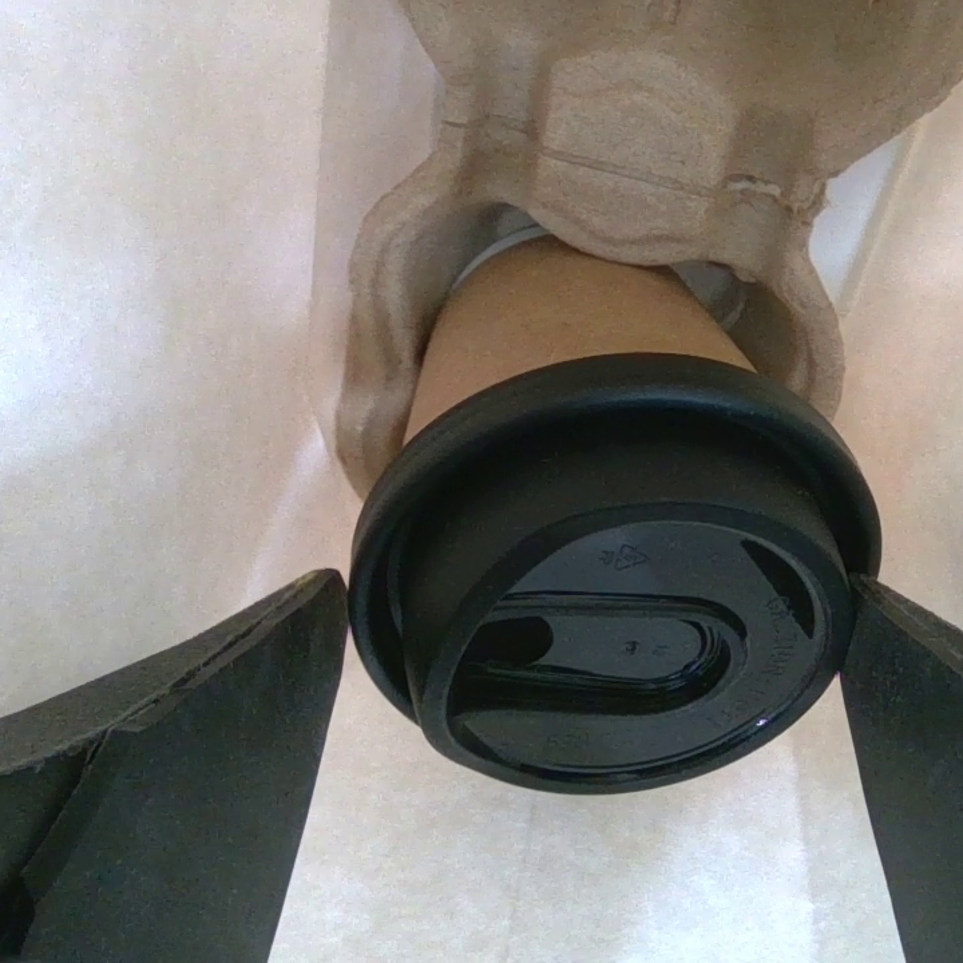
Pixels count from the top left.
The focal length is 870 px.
how far ahead of the gripper tips is the pulp cup carrier at (653, 121) along its axis
(in mm)
Answer:
73 mm
Should the end effector go left or right so it's aligned with the pulp cup carrier at (653, 121)?
Answer:
Right
Estimate the distance between the camera and the takeout coffee at (611, 623). (in mm)
Answer:
131 mm
For the takeout coffee at (611, 623), what's the left/right correction for the gripper (mm)?
Answer:
Right: 3 mm
